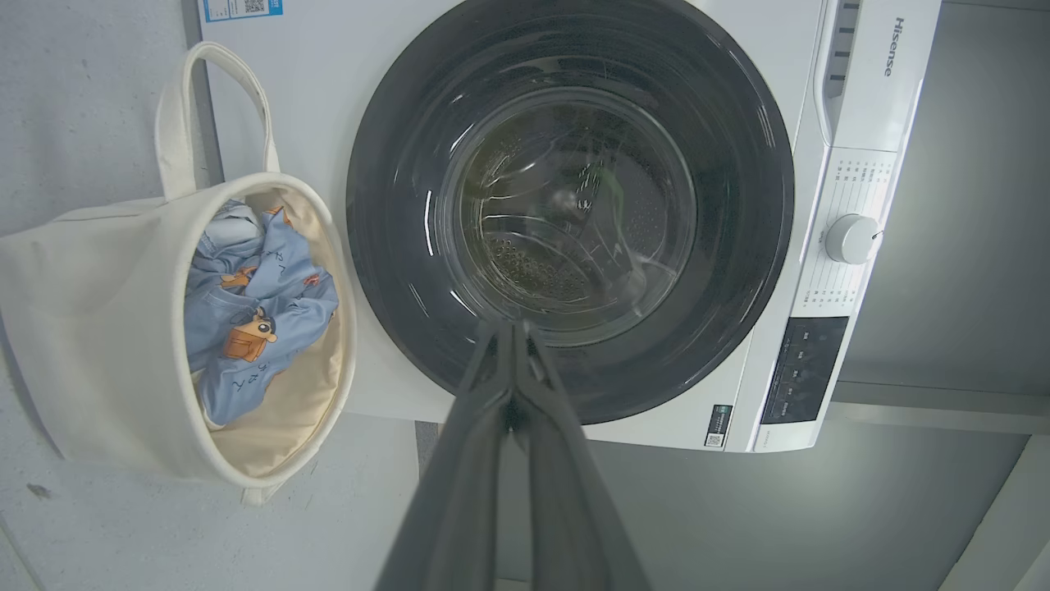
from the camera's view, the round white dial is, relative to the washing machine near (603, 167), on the right.
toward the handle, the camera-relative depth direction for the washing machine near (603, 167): closer
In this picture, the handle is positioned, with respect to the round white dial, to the left.
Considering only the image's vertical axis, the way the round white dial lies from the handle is down.
